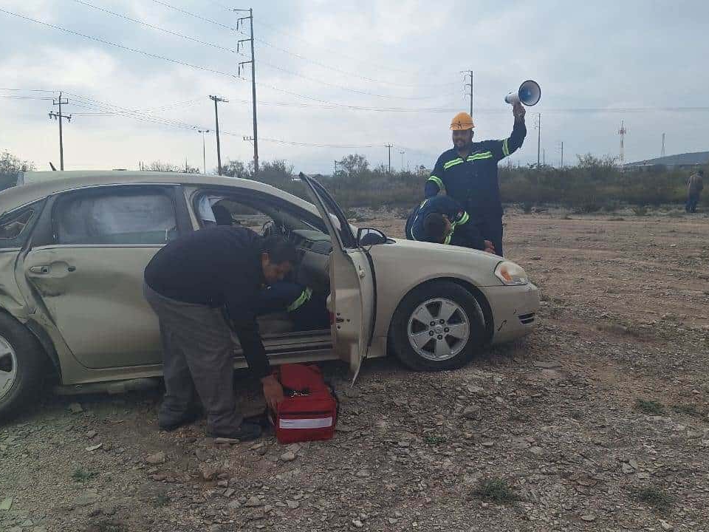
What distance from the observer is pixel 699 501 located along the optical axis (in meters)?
2.80

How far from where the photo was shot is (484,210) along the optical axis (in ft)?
18.8

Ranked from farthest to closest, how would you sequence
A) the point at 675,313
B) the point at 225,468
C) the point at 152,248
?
1. the point at 675,313
2. the point at 152,248
3. the point at 225,468

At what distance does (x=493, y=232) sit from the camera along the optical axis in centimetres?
576

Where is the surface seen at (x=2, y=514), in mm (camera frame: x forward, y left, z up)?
(2915, 1686, -1191)

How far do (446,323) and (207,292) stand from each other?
1784 mm

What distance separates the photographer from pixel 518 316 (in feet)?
14.8

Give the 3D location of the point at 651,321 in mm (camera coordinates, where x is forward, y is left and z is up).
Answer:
(5703, -2805, -520)

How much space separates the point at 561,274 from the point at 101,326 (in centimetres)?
661

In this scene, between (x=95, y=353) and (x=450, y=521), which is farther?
(x=95, y=353)

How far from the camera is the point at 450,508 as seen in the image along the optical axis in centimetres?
284

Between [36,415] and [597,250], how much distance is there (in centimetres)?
993

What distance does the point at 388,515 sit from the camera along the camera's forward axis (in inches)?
111

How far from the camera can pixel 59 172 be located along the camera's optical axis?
4.03 metres

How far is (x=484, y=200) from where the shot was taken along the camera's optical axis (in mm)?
5716

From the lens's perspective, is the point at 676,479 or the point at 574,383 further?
the point at 574,383

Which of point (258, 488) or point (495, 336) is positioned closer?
point (258, 488)

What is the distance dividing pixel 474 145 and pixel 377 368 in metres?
2.53

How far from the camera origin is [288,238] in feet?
15.6

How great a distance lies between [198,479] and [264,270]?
1.16 meters

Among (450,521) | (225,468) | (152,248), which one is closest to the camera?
(450,521)

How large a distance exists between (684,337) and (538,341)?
49.9 inches

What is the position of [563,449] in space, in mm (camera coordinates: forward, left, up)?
(3297, -1144, -1002)
